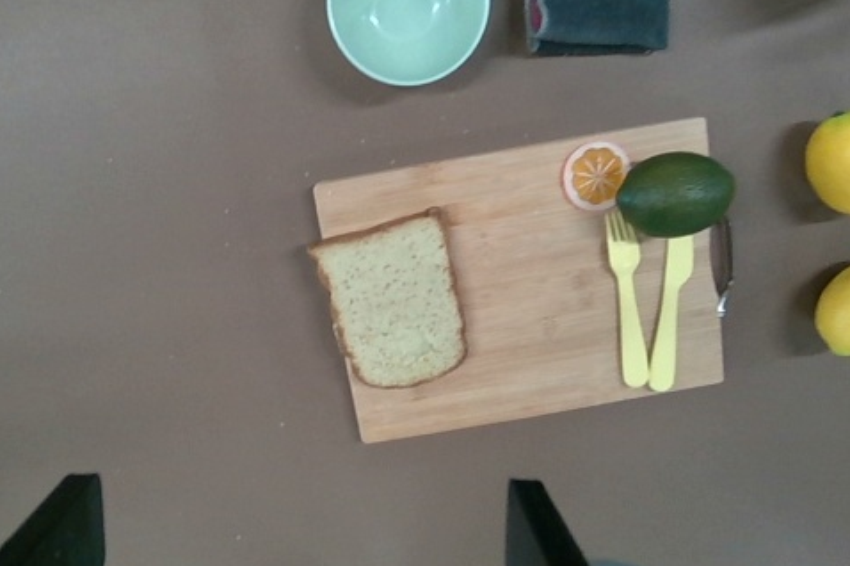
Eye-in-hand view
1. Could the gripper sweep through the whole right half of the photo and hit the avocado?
Yes
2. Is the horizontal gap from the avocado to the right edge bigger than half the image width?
No
